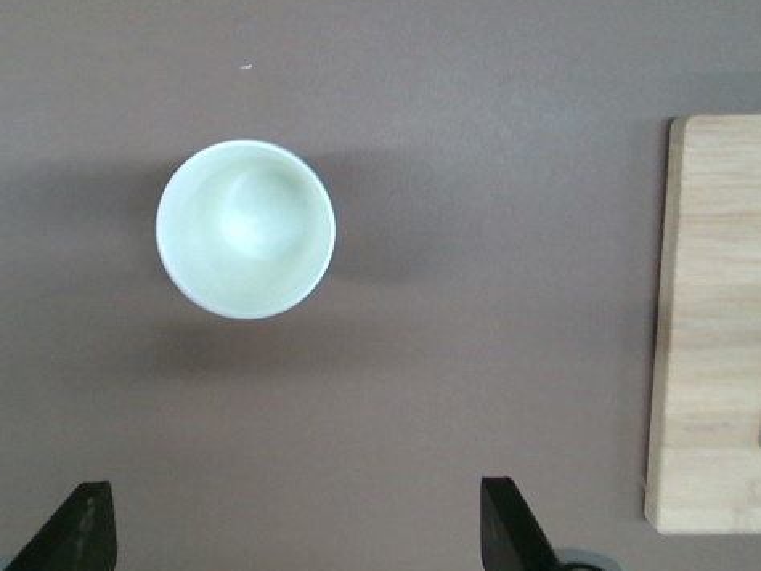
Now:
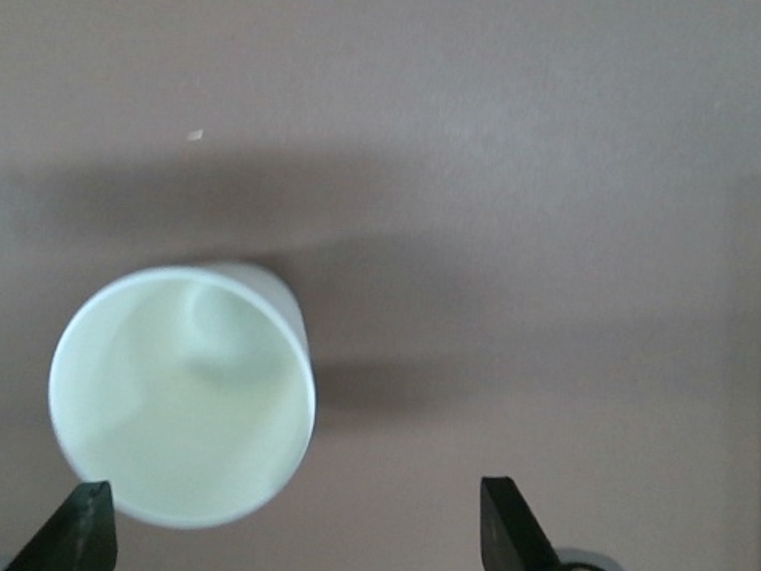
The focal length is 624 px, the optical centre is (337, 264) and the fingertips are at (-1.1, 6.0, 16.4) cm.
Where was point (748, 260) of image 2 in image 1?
[642, 179]
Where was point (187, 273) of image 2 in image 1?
[256, 144]
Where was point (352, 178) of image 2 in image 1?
[361, 106]
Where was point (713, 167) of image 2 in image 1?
[620, 111]
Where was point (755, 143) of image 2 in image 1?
[650, 95]
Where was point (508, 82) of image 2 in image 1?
[477, 40]
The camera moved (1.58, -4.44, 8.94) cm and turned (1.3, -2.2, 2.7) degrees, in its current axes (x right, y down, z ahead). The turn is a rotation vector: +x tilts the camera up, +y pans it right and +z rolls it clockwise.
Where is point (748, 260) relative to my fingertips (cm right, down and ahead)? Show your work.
In image 1: (642, 179)
Lens distortion: small
Without the rotation = (642, 179) rotated by (-1.3, 2.2, -2.7) degrees = (667, 177)
Disparity in y = 177 − 260 = -83 px
Pixels from centre = 177 − 264 = -87 px
Depth = (focal length × move down − pixels from centre × move ahead) ÷ disparity = (624 × (-4.44) − (-87) × 8.94) ÷ (-83) = (-2770.56 − (-777.78)) ÷ (-83) = -1992.78 ÷ (-83) = 24.0 cm
Right of the camera ≈ 16.0 cm
Down from the camera ≈ -0.1 cm
Offset = (right, down, depth) − fingertips = (16.0, -0.1, 24.0) − (-1.1, 6.0, 16.4) = (17.1, -6.1, 7.6) cm
Between the fingers? no
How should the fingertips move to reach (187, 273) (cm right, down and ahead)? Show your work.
In image 1: (256, 144)
Lens distortion: small
Without the rotation = (256, 144) rotated by (-1.3, 2.2, -2.7) degrees = (275, 162)
Disparity in y = 162 − 273 = -111 px
Pixels from centre = 162 − 264 = -102 px
Depth = (focal length × move down − pixels from centre × move ahead) ÷ disparity = (624 × (-4.44) − (-102) × 8.94) ÷ (-111) = (-2770.56 − (-911.88)) ÷ (-111) = -1858.68 ÷ (-111) = 16.7 cm
Right of the camera = (x − centre x) × depth ÷ focal length = (187 − 337) × 16.7 ÷ 624 = -4.0 cm
Down from the camera = (y − centre y) × depth ÷ focal length = (273 − 264) × 16.7 ÷ 624 = 0.2 cm
Offset = (right, down, depth) − fingertips = (-4.0, 0.2, 16.7) − (-1.1, 6.0, 16.4) = (-2.9, -5.8, 0.3) cm
Between the fingers? no
